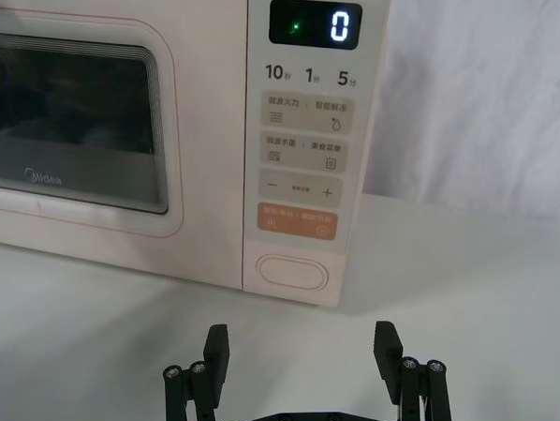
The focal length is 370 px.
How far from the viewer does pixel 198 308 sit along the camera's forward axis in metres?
0.31

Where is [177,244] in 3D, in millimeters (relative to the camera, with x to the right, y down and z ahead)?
(-85, 28, 305)

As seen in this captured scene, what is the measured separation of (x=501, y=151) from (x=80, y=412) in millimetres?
603

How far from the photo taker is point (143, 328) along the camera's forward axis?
28.5 cm

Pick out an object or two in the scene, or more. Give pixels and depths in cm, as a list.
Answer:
- button (293, 272): 29.2 cm

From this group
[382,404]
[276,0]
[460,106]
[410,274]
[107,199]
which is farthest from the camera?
[460,106]

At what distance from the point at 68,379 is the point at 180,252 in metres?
0.12

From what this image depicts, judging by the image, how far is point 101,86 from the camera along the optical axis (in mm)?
260

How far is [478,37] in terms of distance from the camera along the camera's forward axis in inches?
19.75

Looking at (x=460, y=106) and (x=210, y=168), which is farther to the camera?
(x=460, y=106)

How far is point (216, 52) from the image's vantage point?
23.0 centimetres

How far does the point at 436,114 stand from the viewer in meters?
0.55

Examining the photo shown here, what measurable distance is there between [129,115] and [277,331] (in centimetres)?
19.8

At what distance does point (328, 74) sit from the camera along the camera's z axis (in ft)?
0.73

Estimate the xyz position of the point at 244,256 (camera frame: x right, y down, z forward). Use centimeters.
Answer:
(-2.8, 3.7, 29.4)

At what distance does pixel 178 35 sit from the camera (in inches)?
9.04

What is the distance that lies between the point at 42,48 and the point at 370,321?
1.049 ft

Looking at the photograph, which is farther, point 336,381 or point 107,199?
point 107,199
